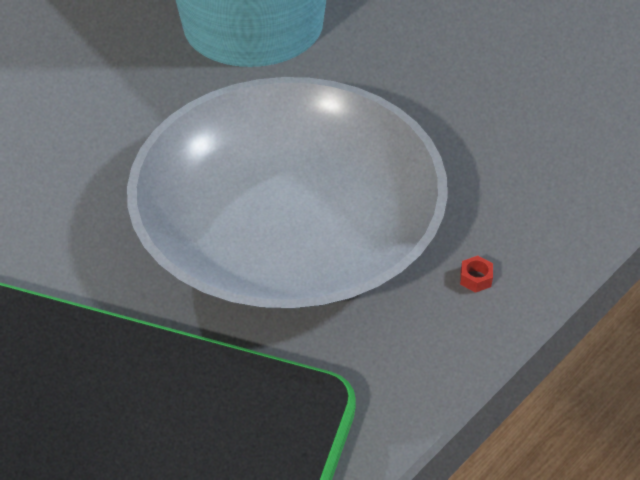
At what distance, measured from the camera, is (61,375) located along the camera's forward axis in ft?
0.99

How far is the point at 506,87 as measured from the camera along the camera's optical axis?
395mm

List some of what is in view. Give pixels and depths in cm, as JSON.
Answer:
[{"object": "nut", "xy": [479, 267], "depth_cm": 33.6}]

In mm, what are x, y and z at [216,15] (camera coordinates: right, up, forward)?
(-37, 80, 385)

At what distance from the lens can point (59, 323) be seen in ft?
1.03

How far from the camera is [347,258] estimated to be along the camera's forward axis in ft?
1.10

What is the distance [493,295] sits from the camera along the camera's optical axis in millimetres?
331

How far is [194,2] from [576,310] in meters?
0.17

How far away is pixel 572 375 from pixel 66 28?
937mm

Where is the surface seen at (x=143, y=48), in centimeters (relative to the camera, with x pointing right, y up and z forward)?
(-6.7, 7.3, 41.1)

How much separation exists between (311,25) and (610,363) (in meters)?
0.94

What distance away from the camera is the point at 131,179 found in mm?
338

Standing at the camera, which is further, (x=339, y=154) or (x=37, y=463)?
(x=339, y=154)

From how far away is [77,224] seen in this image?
35.1cm

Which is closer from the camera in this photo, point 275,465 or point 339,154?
point 275,465

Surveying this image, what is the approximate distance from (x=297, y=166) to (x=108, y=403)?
10.9cm

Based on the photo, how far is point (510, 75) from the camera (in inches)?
15.74

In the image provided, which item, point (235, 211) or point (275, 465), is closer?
point (275, 465)
